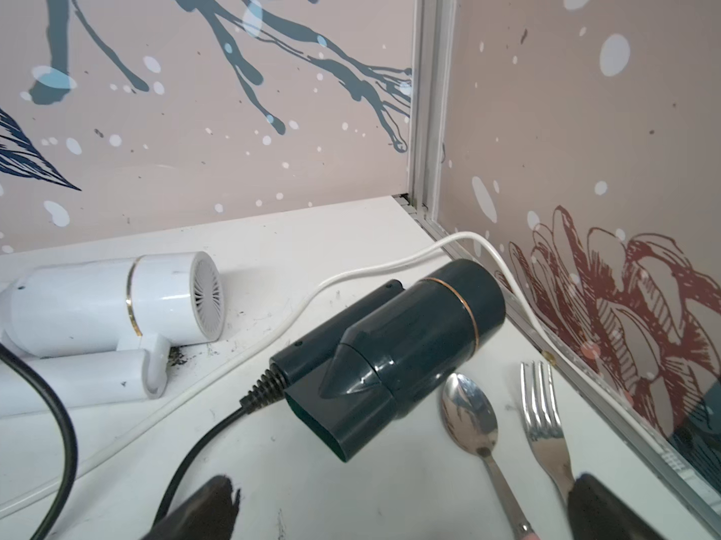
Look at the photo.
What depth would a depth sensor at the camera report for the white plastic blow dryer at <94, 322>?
22.8 cm.
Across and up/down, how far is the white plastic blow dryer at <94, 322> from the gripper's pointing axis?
Left 20.9 cm, down 2.7 cm.
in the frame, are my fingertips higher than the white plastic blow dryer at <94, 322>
No.
